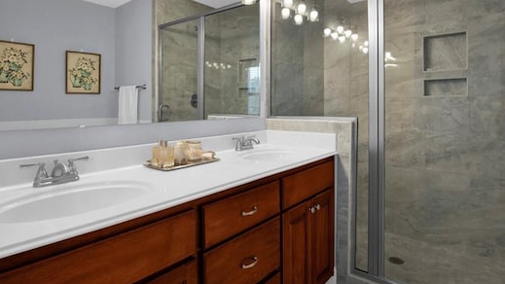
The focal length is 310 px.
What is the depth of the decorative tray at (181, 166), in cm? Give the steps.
Edge pixels: (143, 164), (219, 160)
Actual size ≈ 36.4 cm
Apparent size = √((219 − 143)² + (164 − 160)²) = 76 px
Depth = focal length × actual size / apparent size = 310 × 36.4 / 76 = 148.5 cm
